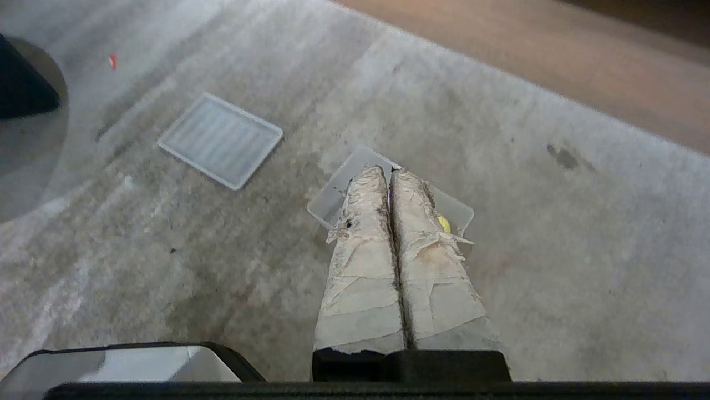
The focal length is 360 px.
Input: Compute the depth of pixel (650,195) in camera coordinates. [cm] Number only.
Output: 71.8
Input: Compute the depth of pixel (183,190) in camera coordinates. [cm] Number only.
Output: 82.4
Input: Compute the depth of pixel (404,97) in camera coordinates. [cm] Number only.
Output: 87.4
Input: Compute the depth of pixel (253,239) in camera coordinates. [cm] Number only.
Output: 75.4
